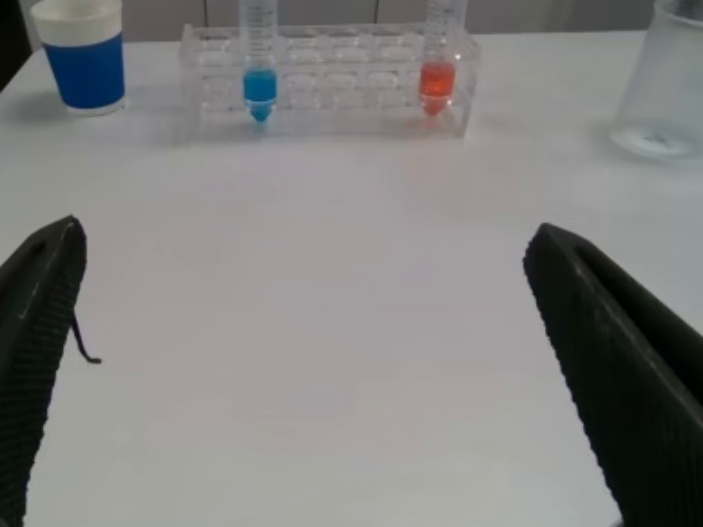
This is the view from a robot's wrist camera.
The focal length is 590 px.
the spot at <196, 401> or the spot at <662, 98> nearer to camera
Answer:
the spot at <196, 401>
